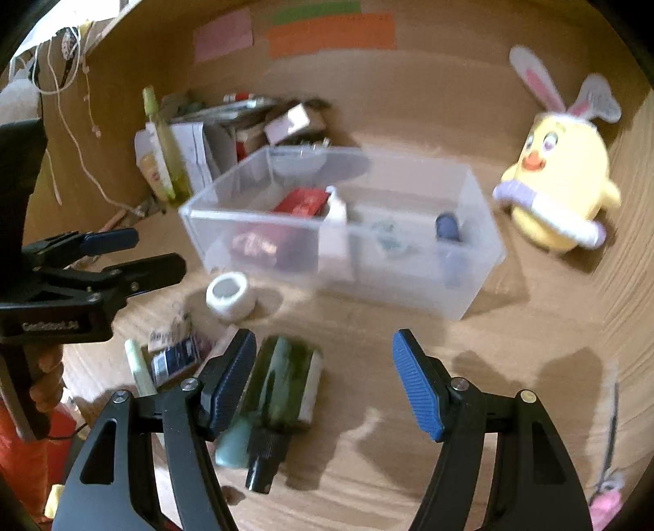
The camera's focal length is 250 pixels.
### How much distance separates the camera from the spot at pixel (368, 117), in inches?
13in from the camera.

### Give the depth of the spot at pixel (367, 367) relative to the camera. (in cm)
17cm or so.

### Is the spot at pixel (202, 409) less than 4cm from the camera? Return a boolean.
false

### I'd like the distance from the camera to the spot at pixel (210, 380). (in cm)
Roughly 7cm.

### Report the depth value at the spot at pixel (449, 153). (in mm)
It's about 327mm away.

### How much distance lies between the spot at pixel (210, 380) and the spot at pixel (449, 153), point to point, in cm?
roughly 41cm

